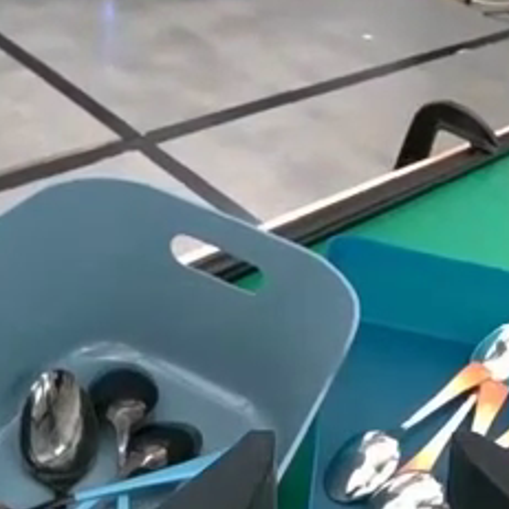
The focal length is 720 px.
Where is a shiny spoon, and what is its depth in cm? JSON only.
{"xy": [122, 391], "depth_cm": 41.5}
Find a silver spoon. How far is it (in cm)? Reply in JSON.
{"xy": [366, 457], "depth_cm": 43.5}
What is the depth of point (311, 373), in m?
0.39
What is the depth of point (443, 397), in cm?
48.6
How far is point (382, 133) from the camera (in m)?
2.50
